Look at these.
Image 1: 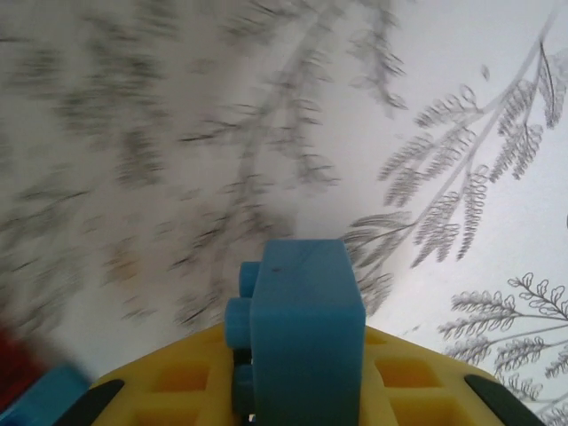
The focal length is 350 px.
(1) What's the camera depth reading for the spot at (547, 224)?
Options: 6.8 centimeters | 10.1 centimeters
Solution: 10.1 centimeters
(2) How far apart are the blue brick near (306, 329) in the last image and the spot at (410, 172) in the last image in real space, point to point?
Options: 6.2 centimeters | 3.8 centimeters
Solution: 6.2 centimeters
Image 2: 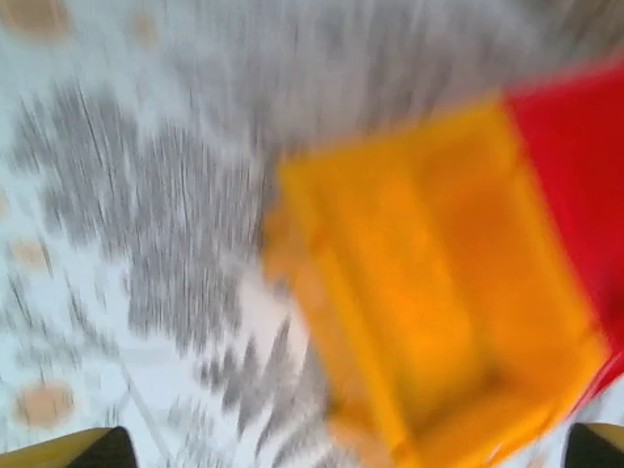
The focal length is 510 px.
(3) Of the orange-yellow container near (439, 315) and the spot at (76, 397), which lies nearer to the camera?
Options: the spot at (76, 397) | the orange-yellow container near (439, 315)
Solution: the spot at (76, 397)
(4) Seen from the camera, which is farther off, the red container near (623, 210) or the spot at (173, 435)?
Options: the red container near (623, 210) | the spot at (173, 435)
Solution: the red container near (623, 210)
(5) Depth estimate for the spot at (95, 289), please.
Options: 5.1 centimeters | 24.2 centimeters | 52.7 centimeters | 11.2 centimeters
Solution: 24.2 centimeters
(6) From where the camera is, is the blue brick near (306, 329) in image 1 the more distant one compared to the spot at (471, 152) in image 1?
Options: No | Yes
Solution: No
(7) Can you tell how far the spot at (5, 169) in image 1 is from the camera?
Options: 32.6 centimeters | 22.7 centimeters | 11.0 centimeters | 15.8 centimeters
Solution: 11.0 centimeters
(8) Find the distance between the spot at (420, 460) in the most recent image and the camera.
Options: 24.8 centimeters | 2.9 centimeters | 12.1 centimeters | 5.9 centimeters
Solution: 24.8 centimeters
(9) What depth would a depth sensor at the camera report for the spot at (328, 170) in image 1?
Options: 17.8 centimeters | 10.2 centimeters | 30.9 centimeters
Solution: 10.2 centimeters
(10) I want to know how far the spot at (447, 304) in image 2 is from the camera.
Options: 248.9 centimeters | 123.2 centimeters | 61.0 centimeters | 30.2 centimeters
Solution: 30.2 centimeters
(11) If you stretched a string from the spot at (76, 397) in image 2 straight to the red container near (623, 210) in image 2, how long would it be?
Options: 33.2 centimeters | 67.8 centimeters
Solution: 33.2 centimeters
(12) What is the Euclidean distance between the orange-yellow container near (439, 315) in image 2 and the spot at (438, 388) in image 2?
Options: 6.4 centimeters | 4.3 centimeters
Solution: 4.3 centimeters
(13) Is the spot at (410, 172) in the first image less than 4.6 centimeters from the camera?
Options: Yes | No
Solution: No
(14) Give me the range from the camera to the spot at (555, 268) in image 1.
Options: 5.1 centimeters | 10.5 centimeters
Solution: 10.5 centimeters
